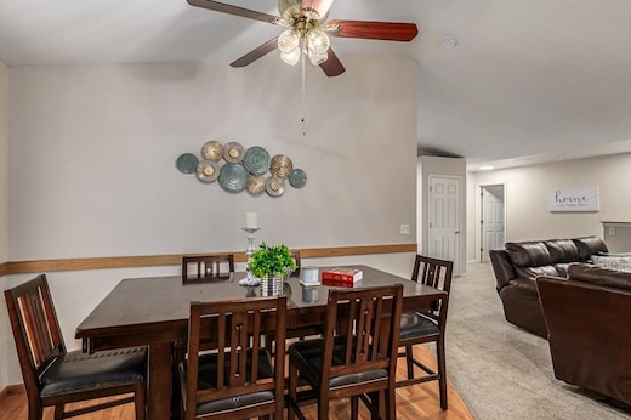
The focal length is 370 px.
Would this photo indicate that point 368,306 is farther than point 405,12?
No

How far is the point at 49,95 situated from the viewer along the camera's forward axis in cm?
281

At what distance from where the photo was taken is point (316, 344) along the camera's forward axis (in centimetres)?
203

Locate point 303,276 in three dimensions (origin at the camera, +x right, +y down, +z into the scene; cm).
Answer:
(-7, 40, 222)

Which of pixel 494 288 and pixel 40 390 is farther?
pixel 494 288

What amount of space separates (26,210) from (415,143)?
3.47 m

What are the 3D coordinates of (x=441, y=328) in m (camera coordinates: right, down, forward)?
(0.83, 0.78, 2.41)

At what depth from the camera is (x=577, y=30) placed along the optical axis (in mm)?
2897

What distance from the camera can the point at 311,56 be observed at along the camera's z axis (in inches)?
78.1

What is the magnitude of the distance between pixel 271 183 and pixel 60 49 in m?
1.80

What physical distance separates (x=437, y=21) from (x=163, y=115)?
2397 millimetres

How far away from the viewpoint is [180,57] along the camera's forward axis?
9.97 ft

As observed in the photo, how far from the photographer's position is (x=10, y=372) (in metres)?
2.68

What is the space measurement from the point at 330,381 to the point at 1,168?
2.72 metres

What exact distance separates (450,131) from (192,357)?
5342 millimetres

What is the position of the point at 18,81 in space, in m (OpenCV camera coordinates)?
(-2.20, -0.95, 2.75)

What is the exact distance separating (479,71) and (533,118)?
1449mm

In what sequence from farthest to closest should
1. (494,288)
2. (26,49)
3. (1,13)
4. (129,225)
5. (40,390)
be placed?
(494,288), (129,225), (26,49), (1,13), (40,390)

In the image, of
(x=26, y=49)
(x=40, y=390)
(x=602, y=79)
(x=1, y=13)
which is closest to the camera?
(x=40, y=390)

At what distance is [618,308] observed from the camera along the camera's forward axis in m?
2.24

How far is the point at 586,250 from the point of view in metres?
4.83

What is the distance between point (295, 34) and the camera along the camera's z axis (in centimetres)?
190
